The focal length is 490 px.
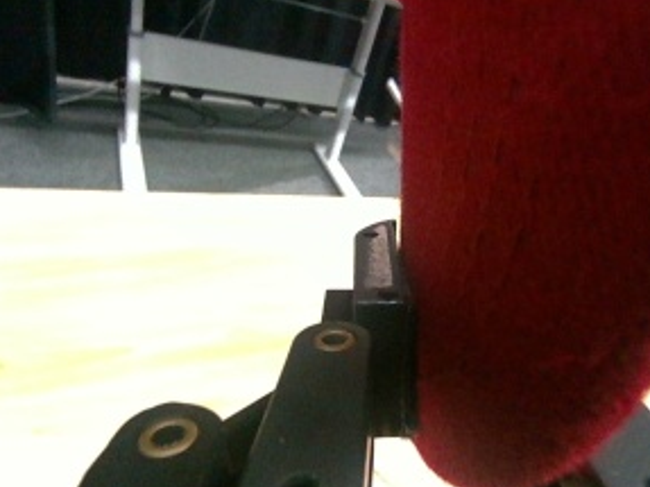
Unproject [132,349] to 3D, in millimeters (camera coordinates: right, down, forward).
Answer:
(-127, 71, 336)

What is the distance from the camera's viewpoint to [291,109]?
224.2 centimetres

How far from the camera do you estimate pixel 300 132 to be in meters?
2.105

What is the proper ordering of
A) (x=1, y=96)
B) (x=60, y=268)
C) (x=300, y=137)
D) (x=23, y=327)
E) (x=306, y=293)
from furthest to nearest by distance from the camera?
(x=300, y=137), (x=1, y=96), (x=306, y=293), (x=60, y=268), (x=23, y=327)

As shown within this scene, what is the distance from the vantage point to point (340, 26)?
69.81 inches

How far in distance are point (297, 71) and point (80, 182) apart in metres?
0.776

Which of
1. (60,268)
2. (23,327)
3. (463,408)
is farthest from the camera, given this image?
(60,268)

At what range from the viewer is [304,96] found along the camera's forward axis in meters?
1.779

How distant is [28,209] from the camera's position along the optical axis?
0.422 metres

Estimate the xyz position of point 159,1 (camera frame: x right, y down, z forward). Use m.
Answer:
(-0.514, -0.761, 1.581)

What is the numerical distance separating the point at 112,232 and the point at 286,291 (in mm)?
154

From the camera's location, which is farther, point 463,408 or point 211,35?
point 211,35

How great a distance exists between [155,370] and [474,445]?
292 millimetres

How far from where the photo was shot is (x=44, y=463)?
26.6 cm

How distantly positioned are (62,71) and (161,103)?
0.338 m

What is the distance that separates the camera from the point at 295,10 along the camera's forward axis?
169.7 centimetres

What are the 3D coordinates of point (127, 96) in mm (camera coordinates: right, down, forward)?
(-587, -442, 1521)

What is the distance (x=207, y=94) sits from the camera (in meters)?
2.080

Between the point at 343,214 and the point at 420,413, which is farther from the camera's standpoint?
the point at 343,214

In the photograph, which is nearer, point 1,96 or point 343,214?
point 343,214

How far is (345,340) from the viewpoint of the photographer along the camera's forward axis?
0.245 feet

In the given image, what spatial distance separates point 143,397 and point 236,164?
149.2 centimetres

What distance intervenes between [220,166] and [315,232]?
1.263m
